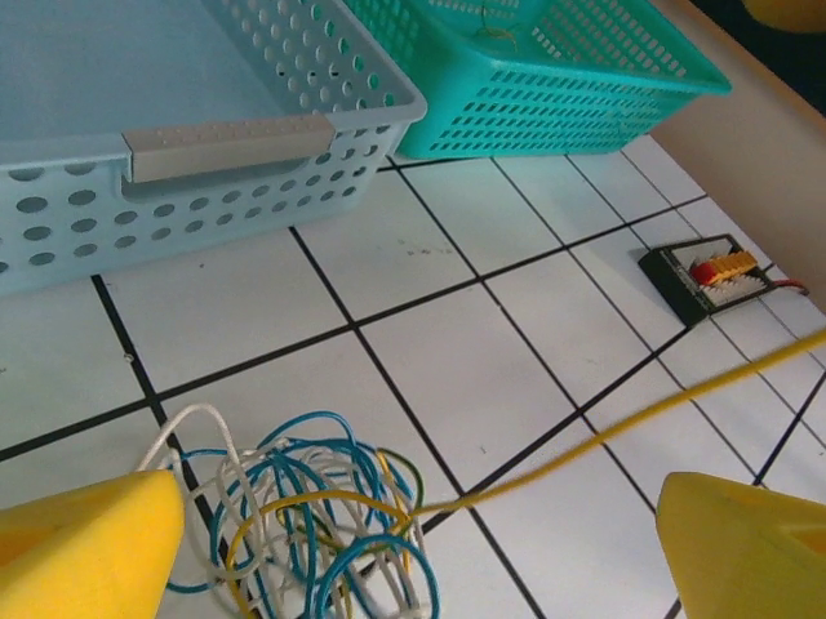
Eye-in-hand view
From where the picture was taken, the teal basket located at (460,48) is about 25.7 centimeters away.
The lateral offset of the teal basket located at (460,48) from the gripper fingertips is 2.2 centimeters to the right.
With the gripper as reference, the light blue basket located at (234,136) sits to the left.
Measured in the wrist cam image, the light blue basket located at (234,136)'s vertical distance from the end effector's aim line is 4.8 centimeters up.
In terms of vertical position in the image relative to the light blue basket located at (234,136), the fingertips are further down.
